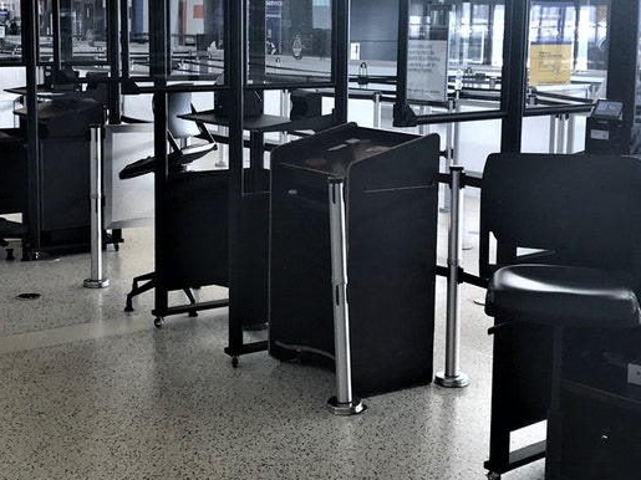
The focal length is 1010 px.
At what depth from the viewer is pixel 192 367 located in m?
4.35

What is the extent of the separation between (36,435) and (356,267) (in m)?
1.29

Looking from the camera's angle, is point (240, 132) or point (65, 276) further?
point (65, 276)

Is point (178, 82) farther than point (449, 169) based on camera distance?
Yes

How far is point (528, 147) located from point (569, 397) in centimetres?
683

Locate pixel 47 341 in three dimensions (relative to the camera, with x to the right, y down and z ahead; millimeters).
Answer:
(-1251, 465, 4708)

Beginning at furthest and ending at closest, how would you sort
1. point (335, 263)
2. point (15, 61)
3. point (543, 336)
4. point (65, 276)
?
point (15, 61)
point (65, 276)
point (335, 263)
point (543, 336)

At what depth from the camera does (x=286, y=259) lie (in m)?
4.23

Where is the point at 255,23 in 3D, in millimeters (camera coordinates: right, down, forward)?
(-317, -1064, 4934)

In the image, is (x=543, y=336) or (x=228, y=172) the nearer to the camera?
(x=543, y=336)

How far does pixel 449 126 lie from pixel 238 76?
13.9ft

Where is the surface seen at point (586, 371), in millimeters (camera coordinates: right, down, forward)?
(762, 375, 2881)

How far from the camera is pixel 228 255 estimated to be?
4.65 metres

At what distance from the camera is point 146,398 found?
3.97 metres

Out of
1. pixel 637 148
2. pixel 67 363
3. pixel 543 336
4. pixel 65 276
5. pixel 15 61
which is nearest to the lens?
pixel 637 148

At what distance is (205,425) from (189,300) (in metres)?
1.67

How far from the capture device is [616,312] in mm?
2457

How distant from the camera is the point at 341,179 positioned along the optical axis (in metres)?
3.64

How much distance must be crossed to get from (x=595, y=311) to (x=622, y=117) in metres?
0.52

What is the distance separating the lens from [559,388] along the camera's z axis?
8.81 ft

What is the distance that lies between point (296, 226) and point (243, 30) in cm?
89

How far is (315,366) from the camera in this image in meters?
4.35

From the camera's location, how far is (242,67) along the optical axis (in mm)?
4332
